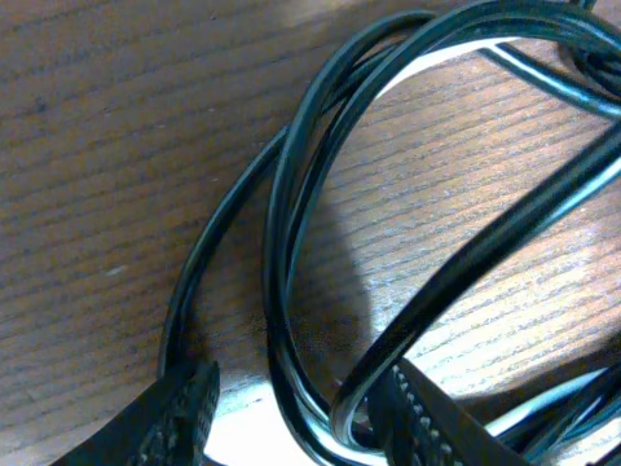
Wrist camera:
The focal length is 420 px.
Operator: Please report the distance between the lens and point x=335, y=209. Answer in a sentence.
Robot: Point x=335, y=209 sits about 9.7 centimeters away.
Operator: What's the as-the-crow-flies distance from point x=52, y=379 to point x=452, y=385? Answer in a sentence.
Robot: I'd say 9.6 centimeters.
Operator: What depth would a depth sensor at the camera report for point x=452, y=385? Tell me briefly.
Robot: Depth: 11.2 centimeters.
